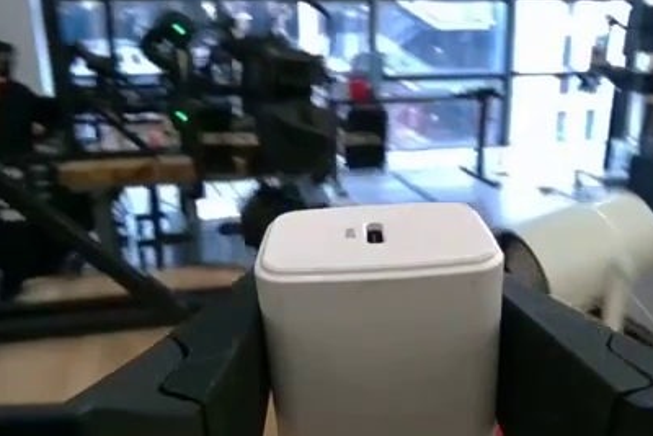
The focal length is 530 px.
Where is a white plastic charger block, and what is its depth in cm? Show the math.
Location: (377, 273)
Edges: (270, 351), (499, 344)
Span in pixels = √((499 − 270)² + (351 − 344)²) = 229 px
True span ≈ 3.6 cm
Distance from the camera = focal length × true span ÷ span in pixels = 530 × 3.6 ÷ 229 = 8.3 cm
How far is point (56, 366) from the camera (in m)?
0.56
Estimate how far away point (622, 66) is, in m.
3.58
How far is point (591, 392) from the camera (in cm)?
6.5
